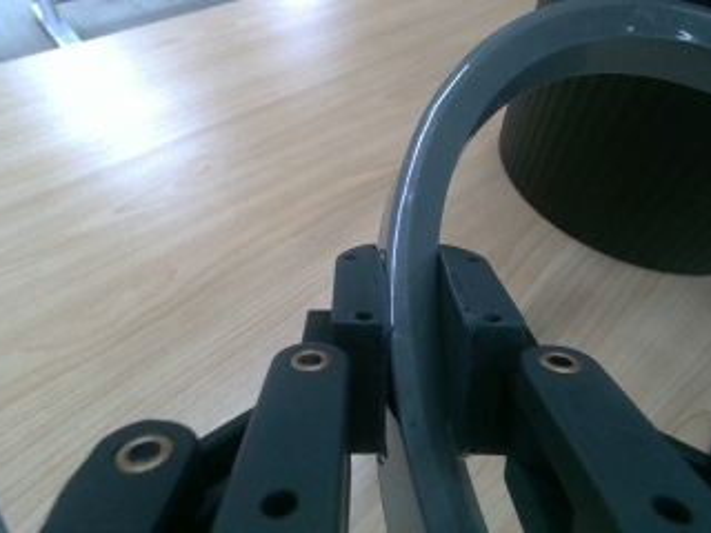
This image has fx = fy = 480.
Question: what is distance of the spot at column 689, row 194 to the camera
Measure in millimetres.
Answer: 241 mm.

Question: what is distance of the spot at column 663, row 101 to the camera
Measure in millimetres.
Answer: 218 mm.

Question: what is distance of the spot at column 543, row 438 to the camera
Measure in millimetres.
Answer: 61 mm.

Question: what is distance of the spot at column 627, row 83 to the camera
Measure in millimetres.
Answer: 225 mm.

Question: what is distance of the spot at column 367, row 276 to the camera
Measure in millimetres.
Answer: 94 mm.

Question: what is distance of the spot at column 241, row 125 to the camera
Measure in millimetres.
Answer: 351 mm.

